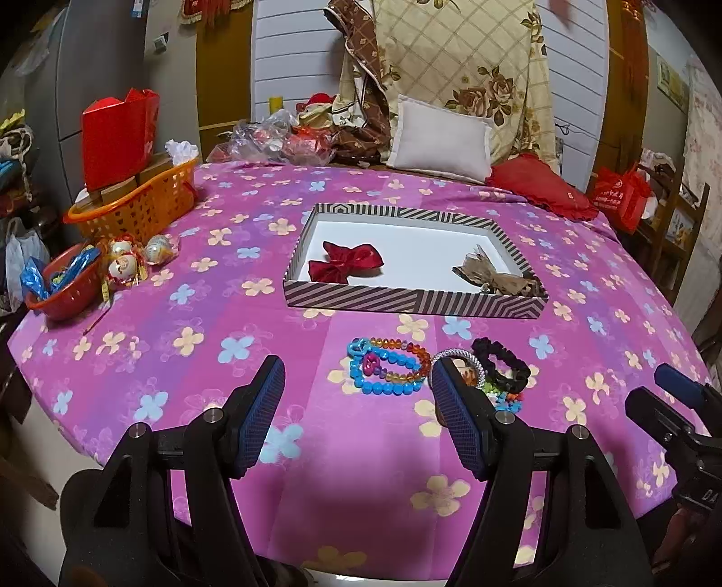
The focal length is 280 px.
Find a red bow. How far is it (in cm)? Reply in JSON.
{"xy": [348, 262], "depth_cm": 35.4}
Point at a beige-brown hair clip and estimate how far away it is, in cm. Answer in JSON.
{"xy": [488, 271], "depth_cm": 34.3}
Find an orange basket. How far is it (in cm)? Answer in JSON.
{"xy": [136, 203], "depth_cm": 35.5}
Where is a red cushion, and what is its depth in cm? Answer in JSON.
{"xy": [542, 185], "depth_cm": 72.0}
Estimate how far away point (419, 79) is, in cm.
87.3
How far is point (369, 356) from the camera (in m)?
0.256
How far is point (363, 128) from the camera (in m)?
0.915
